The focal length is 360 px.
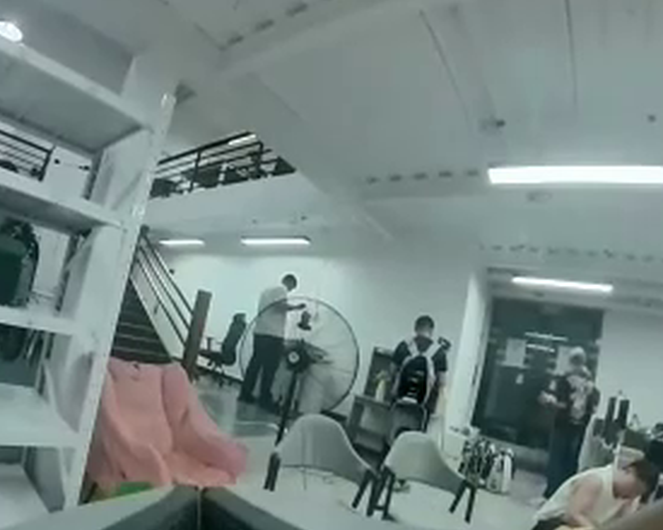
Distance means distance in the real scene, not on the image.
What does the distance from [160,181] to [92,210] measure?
20.425 feet

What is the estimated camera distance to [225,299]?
18.907 feet

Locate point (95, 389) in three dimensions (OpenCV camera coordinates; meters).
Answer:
(-0.831, 0.451, 1.071)

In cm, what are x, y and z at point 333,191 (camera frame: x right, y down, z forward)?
(3.6, -71.7, 367.2)

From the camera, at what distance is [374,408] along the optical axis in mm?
4399

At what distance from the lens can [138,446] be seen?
1.172m

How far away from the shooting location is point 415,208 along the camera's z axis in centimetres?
436.8

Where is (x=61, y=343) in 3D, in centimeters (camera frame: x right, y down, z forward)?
(-125.3, 36.1, 136.8)

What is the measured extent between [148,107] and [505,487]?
5.126m

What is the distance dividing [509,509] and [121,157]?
457.0cm

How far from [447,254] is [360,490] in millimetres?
3561

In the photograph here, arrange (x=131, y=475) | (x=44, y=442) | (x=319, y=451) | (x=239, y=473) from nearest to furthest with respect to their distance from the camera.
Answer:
1. (x=44, y=442)
2. (x=131, y=475)
3. (x=239, y=473)
4. (x=319, y=451)

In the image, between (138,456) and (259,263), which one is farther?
(259,263)

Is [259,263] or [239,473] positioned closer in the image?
[239,473]

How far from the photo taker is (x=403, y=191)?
12.459ft

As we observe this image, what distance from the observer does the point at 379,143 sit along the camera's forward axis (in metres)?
3.291

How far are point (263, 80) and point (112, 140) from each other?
149.1 cm

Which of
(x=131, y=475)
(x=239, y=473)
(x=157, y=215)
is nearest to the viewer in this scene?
(x=131, y=475)

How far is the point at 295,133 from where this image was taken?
3.050 metres

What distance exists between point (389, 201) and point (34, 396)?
11.568 feet

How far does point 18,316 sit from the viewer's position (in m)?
0.837

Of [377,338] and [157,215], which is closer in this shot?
[377,338]

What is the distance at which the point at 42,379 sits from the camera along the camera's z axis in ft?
4.330
